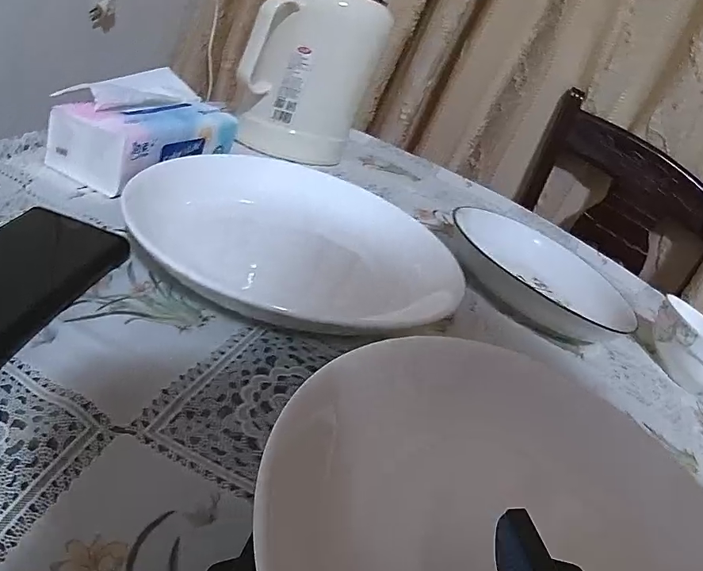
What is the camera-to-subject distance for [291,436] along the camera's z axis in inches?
4.63

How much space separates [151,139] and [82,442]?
0.727 feet

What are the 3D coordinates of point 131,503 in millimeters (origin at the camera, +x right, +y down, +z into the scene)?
(-70, 64, 130)

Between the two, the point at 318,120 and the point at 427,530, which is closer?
the point at 427,530

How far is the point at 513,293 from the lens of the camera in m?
0.32

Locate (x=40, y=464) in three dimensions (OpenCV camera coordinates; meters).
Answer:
(-0.103, 0.051, 0.128)

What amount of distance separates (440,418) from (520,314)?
0.20 m

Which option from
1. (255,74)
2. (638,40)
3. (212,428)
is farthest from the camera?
(638,40)

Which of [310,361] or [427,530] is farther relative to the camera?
[310,361]

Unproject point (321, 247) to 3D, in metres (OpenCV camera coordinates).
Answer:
(-0.020, -0.025, 0.321)

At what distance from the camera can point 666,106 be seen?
0.73 m

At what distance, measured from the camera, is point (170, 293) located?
229 mm

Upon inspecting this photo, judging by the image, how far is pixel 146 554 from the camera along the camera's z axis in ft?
0.38

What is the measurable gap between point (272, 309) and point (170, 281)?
0.07m

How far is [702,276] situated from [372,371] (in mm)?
824

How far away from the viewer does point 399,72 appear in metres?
0.86

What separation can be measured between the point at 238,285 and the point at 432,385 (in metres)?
0.12

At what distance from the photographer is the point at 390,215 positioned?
0.35 meters

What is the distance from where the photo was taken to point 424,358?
6.80 inches

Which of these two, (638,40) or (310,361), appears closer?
(310,361)

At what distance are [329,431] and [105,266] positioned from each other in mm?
159

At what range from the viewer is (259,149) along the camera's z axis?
476 mm

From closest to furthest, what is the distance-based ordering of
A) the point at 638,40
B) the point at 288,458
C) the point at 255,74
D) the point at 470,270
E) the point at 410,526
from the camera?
the point at 288,458, the point at 410,526, the point at 470,270, the point at 255,74, the point at 638,40
